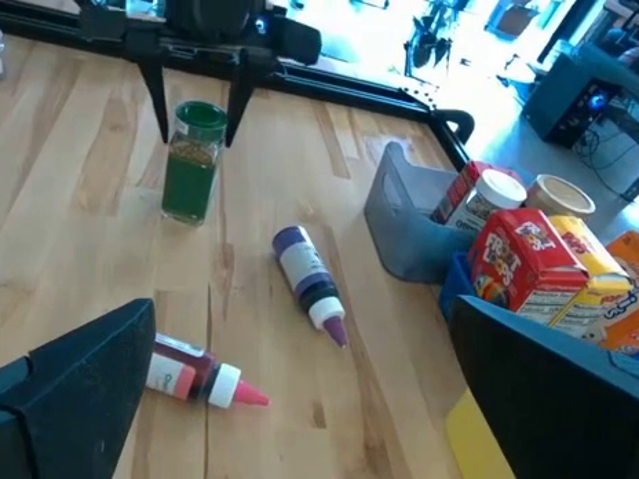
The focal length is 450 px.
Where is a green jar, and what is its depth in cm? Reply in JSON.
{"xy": [201, 119], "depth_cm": 37.0}
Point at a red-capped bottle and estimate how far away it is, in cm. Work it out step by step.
Pixel: (186, 372)
Edges: (201, 400), (216, 358)
Apparent size = sqrt((216 - 201)^2 + (400 - 358)^2) = 45 px
Physical size: about 2.8 cm
Depth = focal length * physical size / apparent size = 450 * 2.8 / 45 = 28.0 cm
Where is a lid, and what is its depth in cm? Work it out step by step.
Pixel: (501, 190)
Edges: (479, 177), (521, 201)
Apparent size = sqrt((521 - 479)^2 + (201 - 177)^2) = 48 px
Physical size: about 4.2 cm
Depth = focal length * physical size / apparent size = 450 * 4.2 / 48 = 39.4 cm
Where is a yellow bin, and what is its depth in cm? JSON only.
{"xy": [481, 456], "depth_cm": 30.3}
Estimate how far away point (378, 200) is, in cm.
47.8
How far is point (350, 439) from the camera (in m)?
0.321
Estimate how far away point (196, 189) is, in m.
0.399
